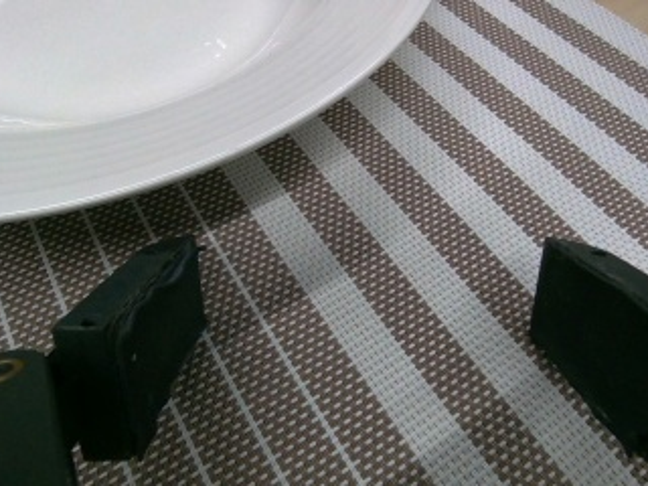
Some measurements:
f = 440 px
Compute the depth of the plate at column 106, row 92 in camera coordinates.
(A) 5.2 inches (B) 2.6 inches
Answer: (A)
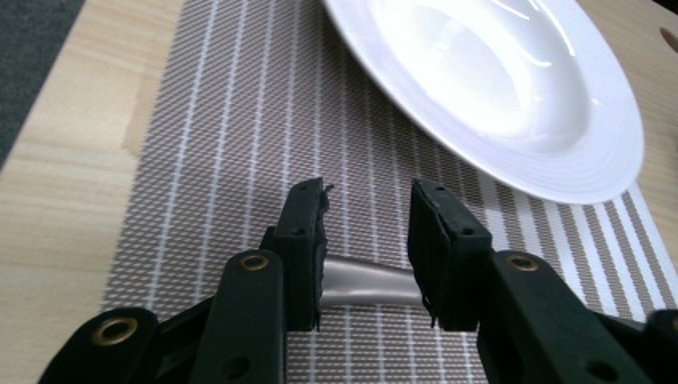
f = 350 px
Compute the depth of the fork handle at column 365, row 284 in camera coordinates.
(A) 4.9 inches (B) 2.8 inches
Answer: (A)
